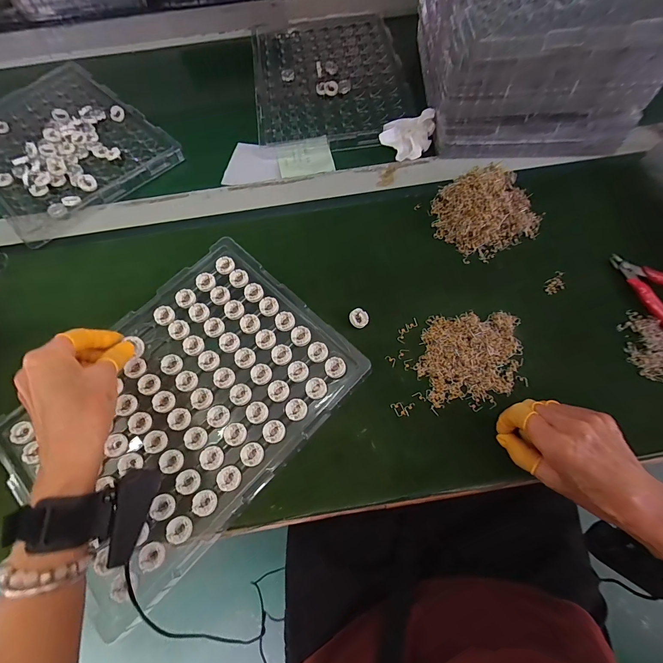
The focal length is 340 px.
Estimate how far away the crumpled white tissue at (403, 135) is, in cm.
50.0
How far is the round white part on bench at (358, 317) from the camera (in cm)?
40.4
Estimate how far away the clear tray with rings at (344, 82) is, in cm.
58.4
